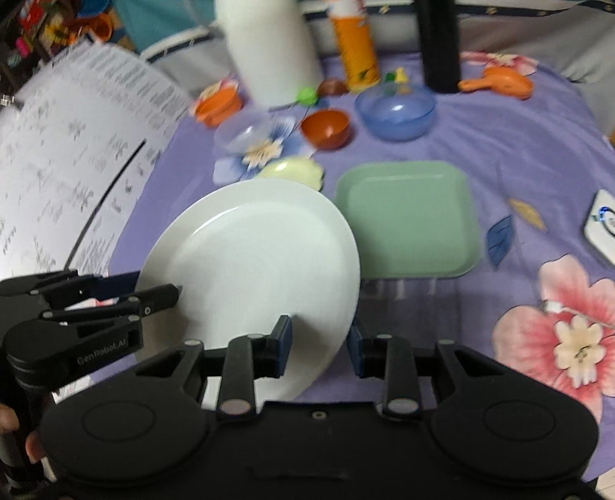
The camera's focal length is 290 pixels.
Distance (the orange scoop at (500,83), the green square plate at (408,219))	13.4 inches
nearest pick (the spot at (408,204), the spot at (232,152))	the spot at (408,204)
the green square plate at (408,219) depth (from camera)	10.7 inches
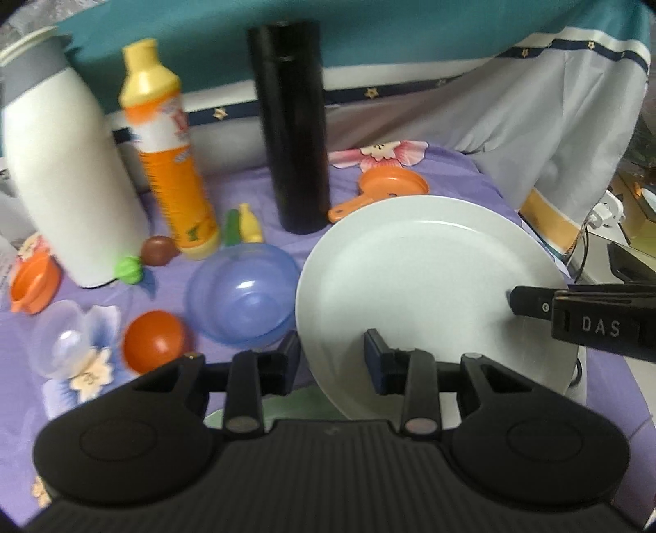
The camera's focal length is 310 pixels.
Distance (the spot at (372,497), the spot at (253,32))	11.5 inches
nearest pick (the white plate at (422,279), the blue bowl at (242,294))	the white plate
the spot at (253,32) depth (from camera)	7.8 inches
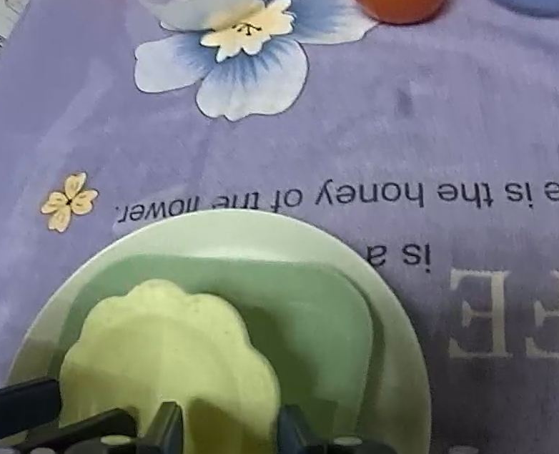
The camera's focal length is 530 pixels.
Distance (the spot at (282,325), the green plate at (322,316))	0.7 inches
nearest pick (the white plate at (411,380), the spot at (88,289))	the white plate at (411,380)
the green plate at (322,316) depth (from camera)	7.9 inches
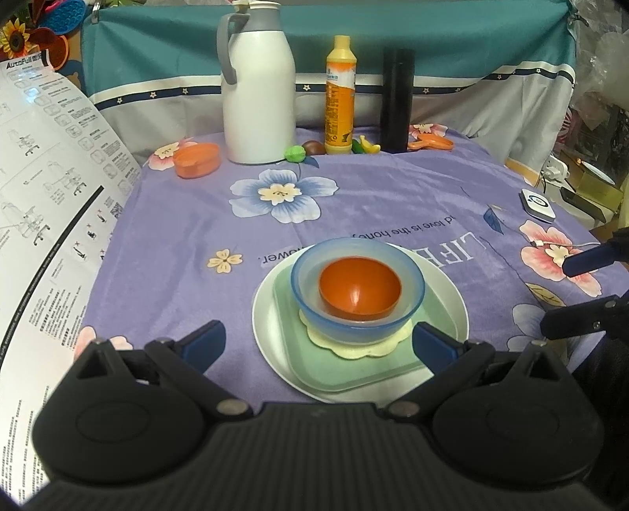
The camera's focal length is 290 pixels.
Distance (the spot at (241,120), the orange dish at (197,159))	4.1 inches
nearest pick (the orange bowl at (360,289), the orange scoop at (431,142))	the orange bowl
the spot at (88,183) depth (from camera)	15.2 inches
